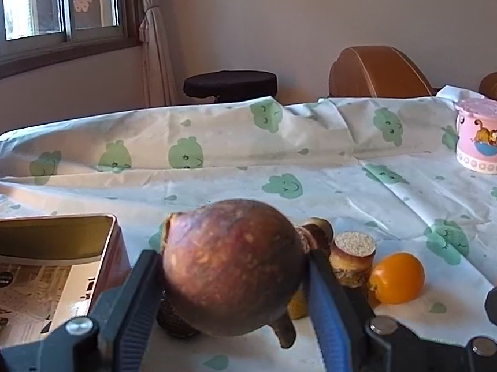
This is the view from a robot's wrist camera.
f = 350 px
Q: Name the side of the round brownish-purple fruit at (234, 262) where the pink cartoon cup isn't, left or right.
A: left
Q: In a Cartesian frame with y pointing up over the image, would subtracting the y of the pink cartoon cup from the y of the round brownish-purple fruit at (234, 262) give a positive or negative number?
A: negative
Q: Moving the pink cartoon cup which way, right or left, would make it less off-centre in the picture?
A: left
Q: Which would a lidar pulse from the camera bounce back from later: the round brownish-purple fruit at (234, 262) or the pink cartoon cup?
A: the pink cartoon cup
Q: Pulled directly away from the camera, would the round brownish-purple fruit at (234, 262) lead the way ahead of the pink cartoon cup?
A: no
